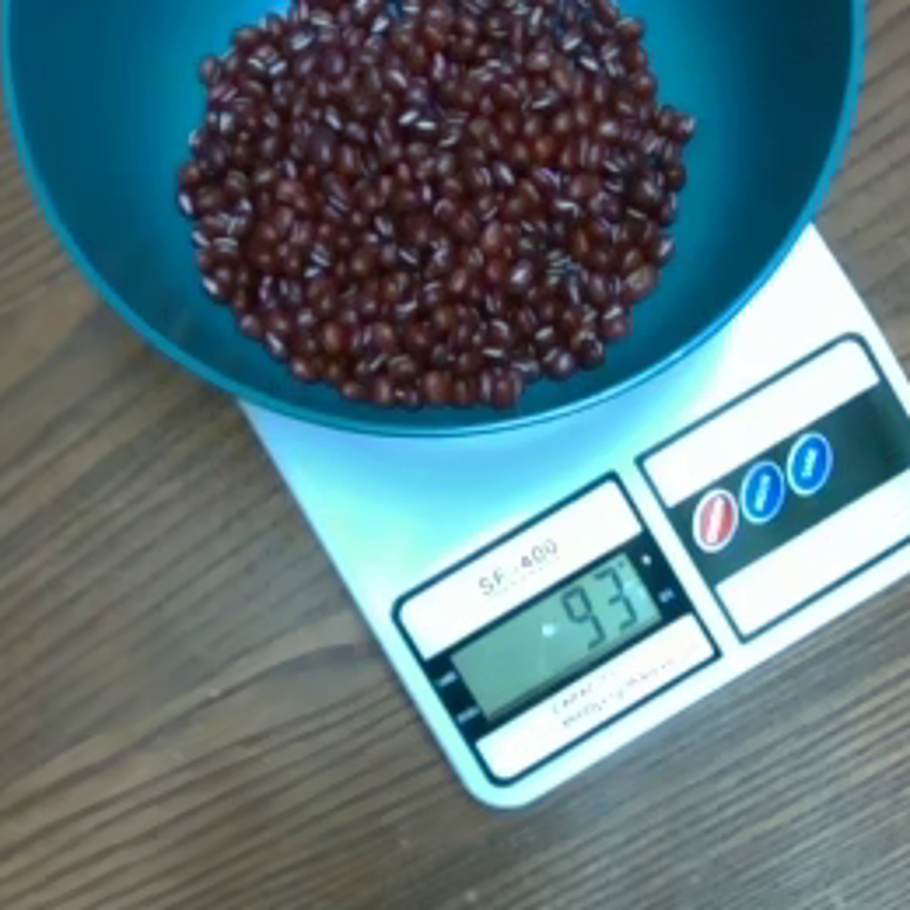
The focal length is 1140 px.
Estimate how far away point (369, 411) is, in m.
0.26
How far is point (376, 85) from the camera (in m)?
0.27
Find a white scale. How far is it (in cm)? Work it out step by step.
Position in the image: (600, 554)
Opposite edges: (368, 617), (875, 326)
Span in pixels = sqrt((875 - 368)**2 + (617 - 326)**2) = 585 px
Actual span ~ 15.1 cm
Depth = focal length * actual span / span in pixels = 1140 * 15.1 / 585 = 29.4 cm
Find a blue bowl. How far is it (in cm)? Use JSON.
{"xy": [124, 12], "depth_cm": 25.0}
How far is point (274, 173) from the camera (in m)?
0.27
